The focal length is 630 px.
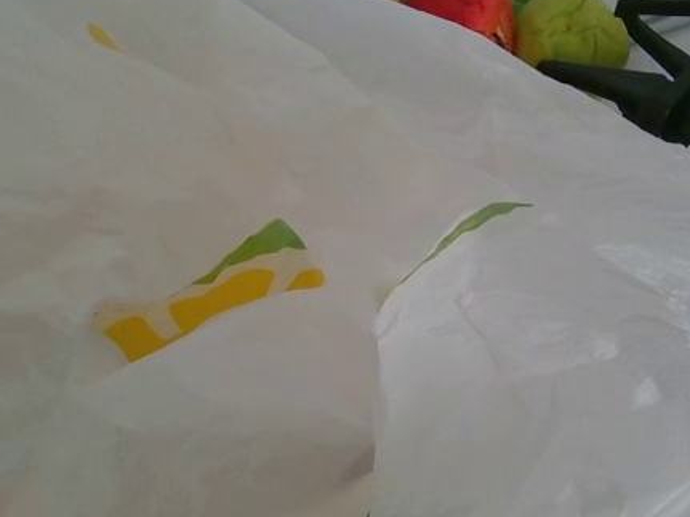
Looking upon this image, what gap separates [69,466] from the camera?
19.1 cm

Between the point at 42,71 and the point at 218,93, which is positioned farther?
the point at 218,93

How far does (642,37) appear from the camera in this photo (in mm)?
370

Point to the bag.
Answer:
(378, 303)

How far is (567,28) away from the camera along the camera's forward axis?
0.350 metres

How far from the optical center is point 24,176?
0.213 meters

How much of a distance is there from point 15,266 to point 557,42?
29.3 cm

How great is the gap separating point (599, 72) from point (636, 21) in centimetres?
8.6

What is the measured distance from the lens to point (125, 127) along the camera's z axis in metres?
0.240

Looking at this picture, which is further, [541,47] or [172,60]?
[541,47]

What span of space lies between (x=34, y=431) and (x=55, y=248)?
0.193 ft

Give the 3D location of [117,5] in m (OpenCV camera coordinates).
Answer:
(-0.083, -0.093, 0.244)

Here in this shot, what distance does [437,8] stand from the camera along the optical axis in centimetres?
34.2

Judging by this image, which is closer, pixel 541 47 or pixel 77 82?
pixel 77 82

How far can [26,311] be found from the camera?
20.3 centimetres

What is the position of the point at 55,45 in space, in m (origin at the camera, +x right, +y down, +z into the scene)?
(-0.099, -0.073, 0.229)

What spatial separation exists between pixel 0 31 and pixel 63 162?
45 millimetres

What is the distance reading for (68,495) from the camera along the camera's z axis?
189 mm
